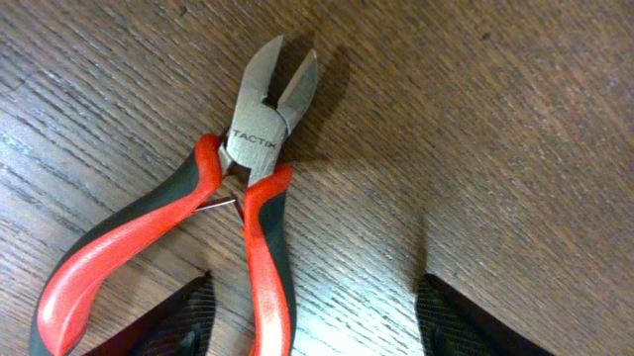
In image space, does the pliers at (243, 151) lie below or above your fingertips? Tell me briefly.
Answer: In the shot, the pliers at (243, 151) is above the fingertips.
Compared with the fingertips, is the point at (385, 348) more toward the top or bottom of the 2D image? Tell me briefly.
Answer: The point at (385, 348) is nearer the bottom of the 2D image than the fingertips.
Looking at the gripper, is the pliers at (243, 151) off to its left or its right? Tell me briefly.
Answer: The side of the gripper that the pliers at (243, 151) is on is the left.
